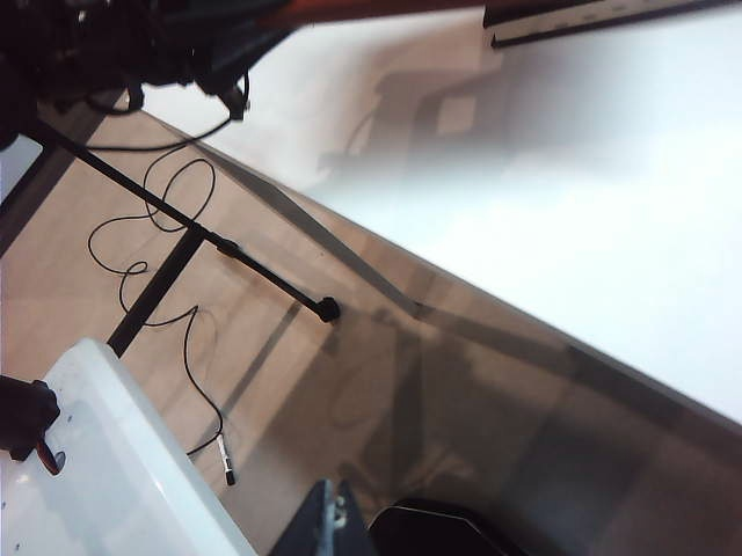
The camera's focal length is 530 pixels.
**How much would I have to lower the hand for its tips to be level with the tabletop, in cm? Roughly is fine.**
The tips are 20 cm up.

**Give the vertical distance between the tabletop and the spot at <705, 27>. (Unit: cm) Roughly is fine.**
Its height is 0 cm.

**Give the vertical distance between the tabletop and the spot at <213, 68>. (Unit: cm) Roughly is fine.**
It's 12 cm up.

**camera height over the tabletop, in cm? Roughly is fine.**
The camera is at 29 cm.

